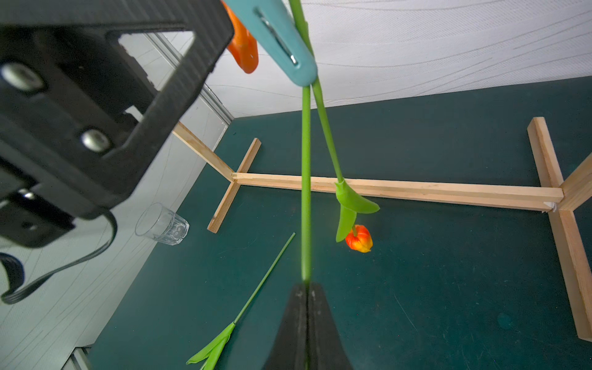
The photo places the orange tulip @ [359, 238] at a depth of 32.4 centimeters.
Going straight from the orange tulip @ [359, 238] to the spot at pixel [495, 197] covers 19.1 centimeters.
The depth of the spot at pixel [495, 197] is 28.6 centimeters.
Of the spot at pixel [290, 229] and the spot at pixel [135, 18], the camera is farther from the spot at pixel [290, 229].
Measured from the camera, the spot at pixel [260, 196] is 51.9 centimeters away.
